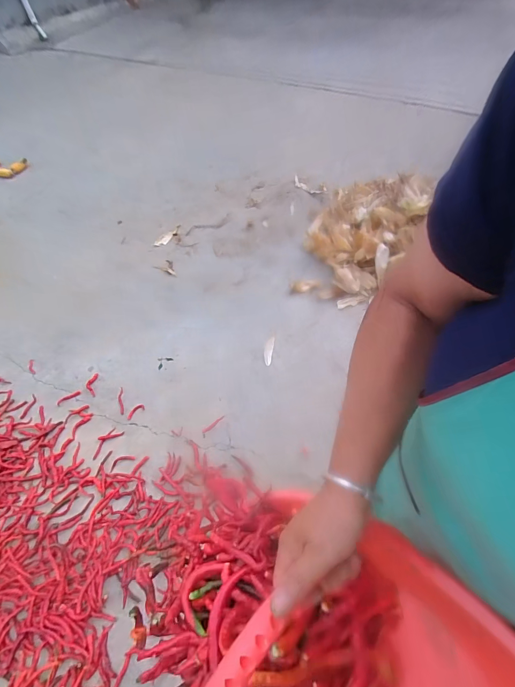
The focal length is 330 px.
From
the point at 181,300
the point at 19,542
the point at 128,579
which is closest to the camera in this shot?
the point at 128,579

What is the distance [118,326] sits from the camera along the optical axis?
1.776 meters

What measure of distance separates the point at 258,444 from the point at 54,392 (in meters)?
0.983

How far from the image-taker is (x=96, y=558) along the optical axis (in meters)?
1.085

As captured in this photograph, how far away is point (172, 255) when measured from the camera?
204.4 centimetres

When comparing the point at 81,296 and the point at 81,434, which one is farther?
the point at 81,296

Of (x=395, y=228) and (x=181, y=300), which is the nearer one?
(x=395, y=228)

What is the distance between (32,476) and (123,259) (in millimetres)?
1292

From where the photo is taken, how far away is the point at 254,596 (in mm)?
424

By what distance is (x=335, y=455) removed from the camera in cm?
30.8

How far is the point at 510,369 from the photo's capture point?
0.533 feet

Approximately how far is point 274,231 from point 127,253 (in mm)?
943

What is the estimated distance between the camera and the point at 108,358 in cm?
164.6

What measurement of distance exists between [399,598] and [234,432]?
2.924 feet

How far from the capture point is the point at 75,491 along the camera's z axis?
123.2 cm

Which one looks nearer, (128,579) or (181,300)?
(128,579)

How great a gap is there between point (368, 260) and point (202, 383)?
3.541 ft

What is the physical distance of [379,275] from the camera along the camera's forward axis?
1.630 metres

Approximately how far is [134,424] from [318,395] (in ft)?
2.534

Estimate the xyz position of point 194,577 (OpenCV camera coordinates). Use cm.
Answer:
(-8.6, 32.2, 45.2)

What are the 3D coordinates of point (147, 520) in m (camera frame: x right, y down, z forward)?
(-0.377, 0.605, 1.138)

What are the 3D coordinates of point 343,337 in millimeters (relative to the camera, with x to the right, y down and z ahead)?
(403, -30, 1522)

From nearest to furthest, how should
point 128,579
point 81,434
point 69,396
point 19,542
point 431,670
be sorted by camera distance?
point 431,670 < point 128,579 < point 19,542 < point 81,434 < point 69,396
